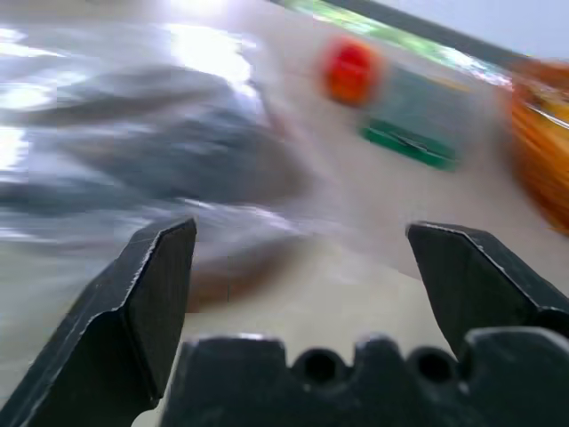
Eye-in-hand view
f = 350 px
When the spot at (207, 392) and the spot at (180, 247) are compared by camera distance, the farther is the spot at (180, 247).
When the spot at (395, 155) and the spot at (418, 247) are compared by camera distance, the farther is the spot at (395, 155).
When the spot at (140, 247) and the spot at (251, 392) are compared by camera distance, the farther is the spot at (140, 247).
